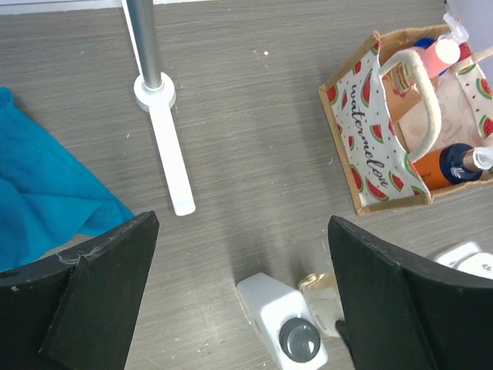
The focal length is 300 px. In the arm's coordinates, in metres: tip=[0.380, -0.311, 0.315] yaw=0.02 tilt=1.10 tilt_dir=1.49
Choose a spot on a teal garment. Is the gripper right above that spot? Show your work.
Teal garment: pixel (54, 200)
Where the gripper would land: (205, 239)
Error right in the picture ≈ -0.197 m
Error up in the picture ≈ 0.045 m
Picture right, in the arm's axes = (cos(yaw), sin(yaw)) = (cos(0.02), sin(0.02)) = (1.000, 0.020)
Picture up, in the arm's axes = (-sin(yaw), cos(yaw)) = (-0.020, 1.000)
Move = error right * picture right + error up * picture up = -0.197 * (1.000, 0.020) + 0.045 * (-0.020, 1.000) = (-0.198, 0.041) m
Goal = tip + move = (0.380, -0.311) + (-0.198, 0.041) = (0.182, -0.270) m
Length of the move = sqrt((-0.198)^2 + 0.041^2) = 0.202 m
Lined up (within 0.02 m)? 0.202 >= 0.02, so no
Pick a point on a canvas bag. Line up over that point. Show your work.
Canvas bag: pixel (393, 186)
Where the gripper would land: (205, 239)
Error right in the picture ≈ 0.237 m
Error up in the picture ≈ 0.068 m
Picture right, in the arm's axes = (cos(yaw), sin(yaw)) = (cos(0.02), sin(0.02)) = (1.000, 0.020)
Picture up, in the arm's axes = (-sin(yaw), cos(yaw)) = (-0.020, 1.000)
Move = error right * picture right + error up * picture up = 0.237 * (1.000, 0.020) + 0.068 * (-0.020, 1.000) = (0.236, 0.073) m
Goal = tip + move = (0.380, -0.311) + (0.236, 0.073) = (0.616, -0.238) m
Length of the move = sqrt(0.236^2 + 0.073^2) = 0.247 m
Lined up already (within 0.02 m)? 0.247 >= 0.02, so no
